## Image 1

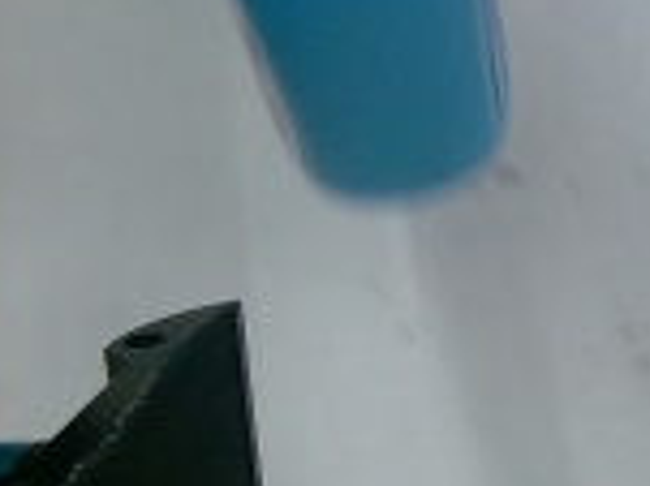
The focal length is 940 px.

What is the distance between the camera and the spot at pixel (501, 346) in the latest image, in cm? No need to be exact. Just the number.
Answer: 27
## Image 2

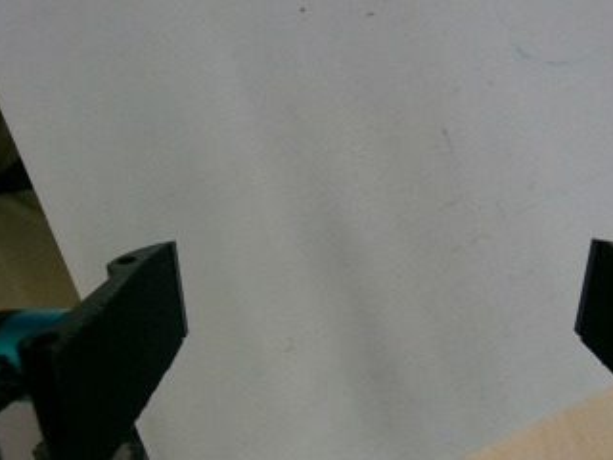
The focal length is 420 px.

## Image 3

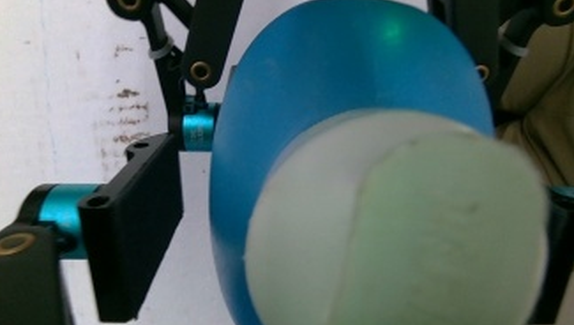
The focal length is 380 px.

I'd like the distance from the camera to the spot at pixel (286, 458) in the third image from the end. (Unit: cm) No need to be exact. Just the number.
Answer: 26
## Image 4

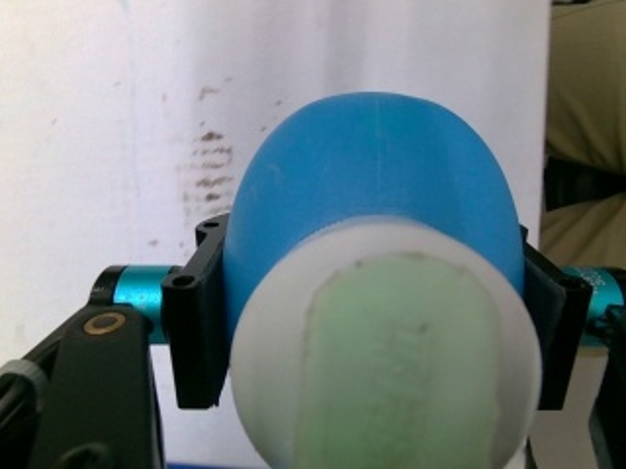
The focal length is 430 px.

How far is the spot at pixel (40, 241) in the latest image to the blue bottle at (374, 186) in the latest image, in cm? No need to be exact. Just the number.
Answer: 36
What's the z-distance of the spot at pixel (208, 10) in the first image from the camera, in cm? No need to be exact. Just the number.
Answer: 34
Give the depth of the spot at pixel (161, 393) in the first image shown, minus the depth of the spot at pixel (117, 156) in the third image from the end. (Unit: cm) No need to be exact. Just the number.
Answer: -17
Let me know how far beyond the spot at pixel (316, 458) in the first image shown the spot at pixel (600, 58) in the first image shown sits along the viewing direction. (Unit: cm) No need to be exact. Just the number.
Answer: 5
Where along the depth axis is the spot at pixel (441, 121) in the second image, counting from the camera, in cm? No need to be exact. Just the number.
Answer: 25
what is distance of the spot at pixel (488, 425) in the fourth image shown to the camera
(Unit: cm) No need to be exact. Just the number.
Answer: 6
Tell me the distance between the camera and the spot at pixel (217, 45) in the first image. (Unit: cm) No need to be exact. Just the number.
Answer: 34
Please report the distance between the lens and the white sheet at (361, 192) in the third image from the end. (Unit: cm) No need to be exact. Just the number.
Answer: 25
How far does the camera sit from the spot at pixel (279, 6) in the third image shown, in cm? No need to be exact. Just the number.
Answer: 28
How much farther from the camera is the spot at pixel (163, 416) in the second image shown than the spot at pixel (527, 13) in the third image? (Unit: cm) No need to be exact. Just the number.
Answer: 15
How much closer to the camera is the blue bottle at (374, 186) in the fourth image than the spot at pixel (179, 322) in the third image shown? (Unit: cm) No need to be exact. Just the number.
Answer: 24
